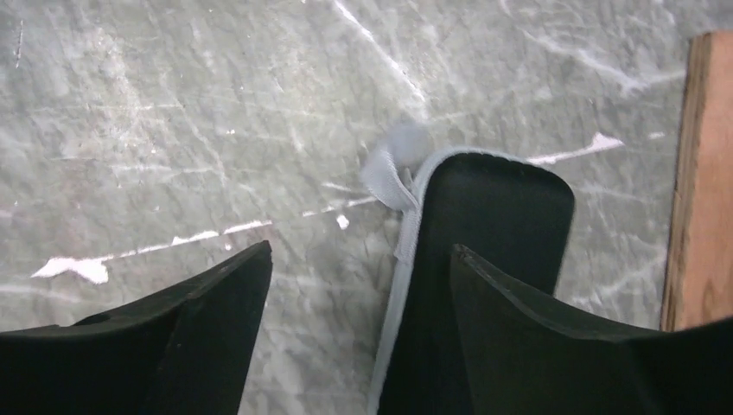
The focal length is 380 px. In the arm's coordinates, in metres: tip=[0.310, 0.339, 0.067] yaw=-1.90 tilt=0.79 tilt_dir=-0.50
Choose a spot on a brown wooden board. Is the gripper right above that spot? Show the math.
Brown wooden board: at (698, 284)
Where the gripper would land: (346, 230)
Gap right in the picture ≈ 0.222 m
Gap up in the picture ≈ -0.039 m
Picture right, in the arm's axes = (cos(yaw), sin(yaw)) = (cos(-1.90), sin(-1.90)) = (-0.323, -0.946)
Picture up, in the arm's axes = (-sin(yaw), cos(yaw)) = (0.946, -0.323)
Move = gap right · picture right + gap up · picture up = 0.222 · (-0.323, -0.946) + (-0.039) · (0.946, -0.323) = (-0.109, -0.197) m
Target = tip + move = (0.310, 0.339) + (-0.109, -0.197) = (0.201, 0.142) m
Length of the move = √((-0.109)² + (-0.197)²) = 0.225 m
Lined up (within 0.02 m)? 0.225 ≥ 0.02, so no
